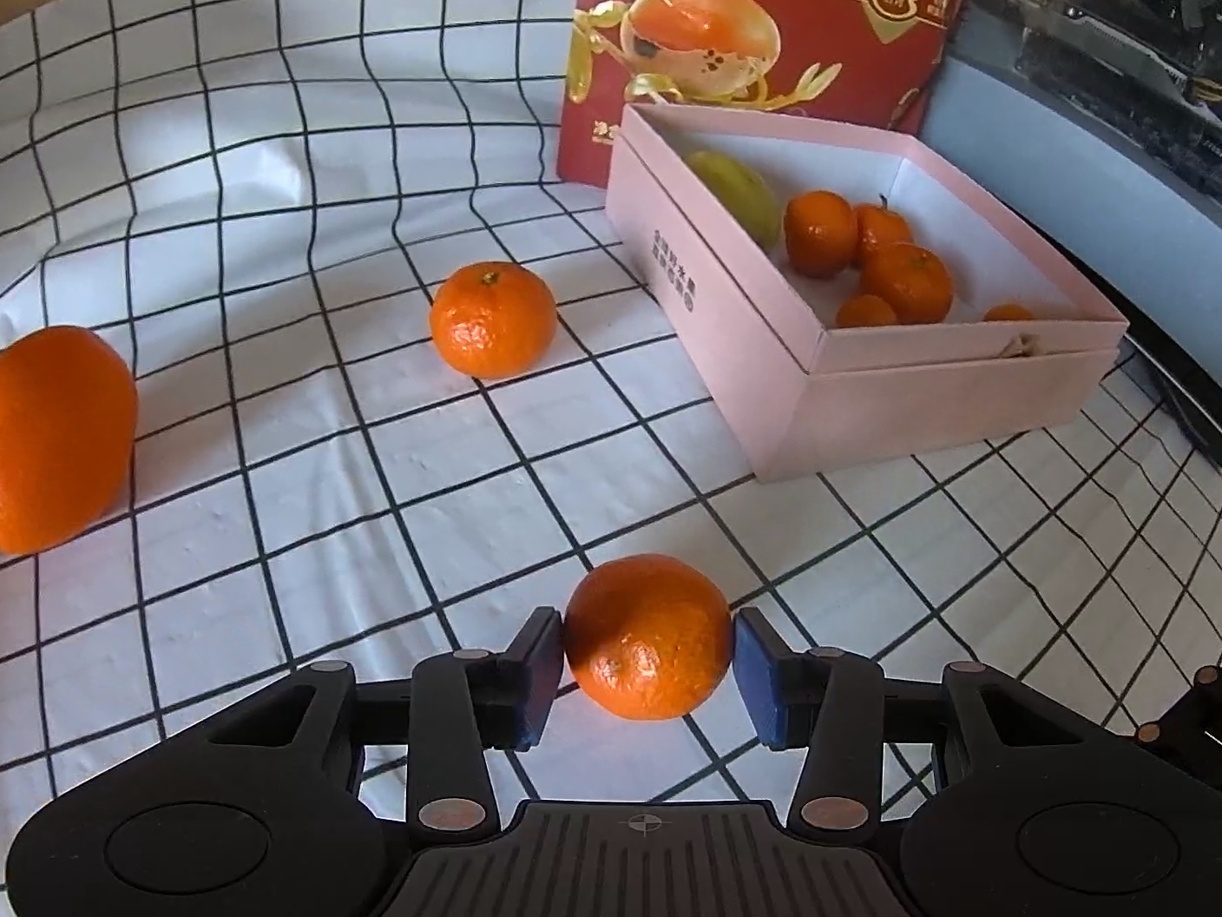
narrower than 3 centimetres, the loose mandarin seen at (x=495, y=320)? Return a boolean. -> false
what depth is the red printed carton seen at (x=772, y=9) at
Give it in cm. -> 27.9 centimetres
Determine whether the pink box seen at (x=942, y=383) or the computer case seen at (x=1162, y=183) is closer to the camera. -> the pink box
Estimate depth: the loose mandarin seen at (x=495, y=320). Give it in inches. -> 8.6 inches
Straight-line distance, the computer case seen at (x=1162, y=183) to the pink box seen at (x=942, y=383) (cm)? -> 26.1 centimetres
